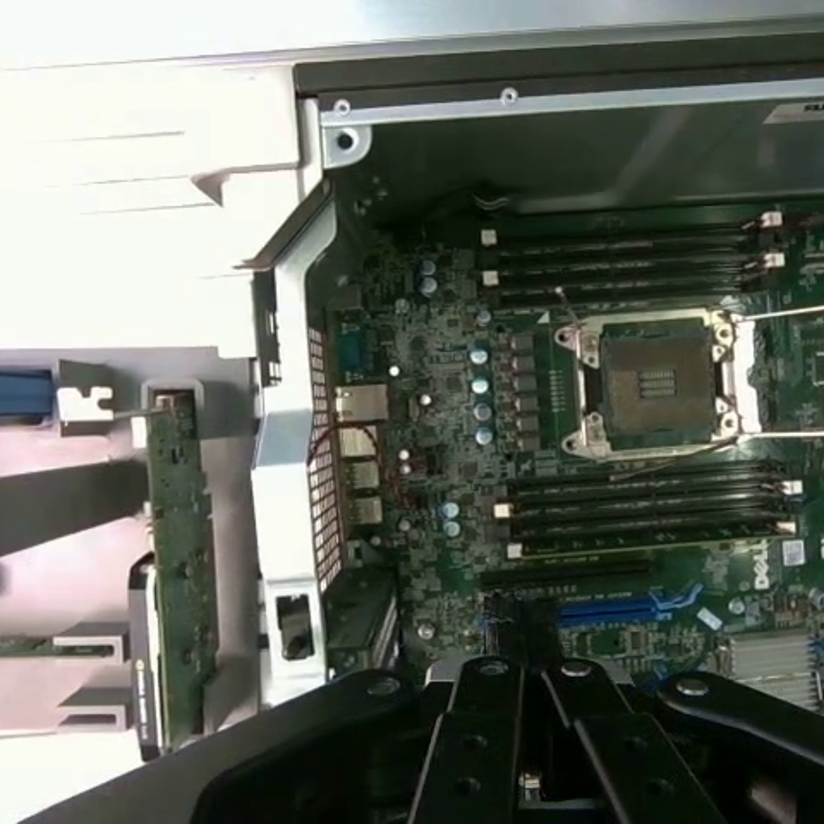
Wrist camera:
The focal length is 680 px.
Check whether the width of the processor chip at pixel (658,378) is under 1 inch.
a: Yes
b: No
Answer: b
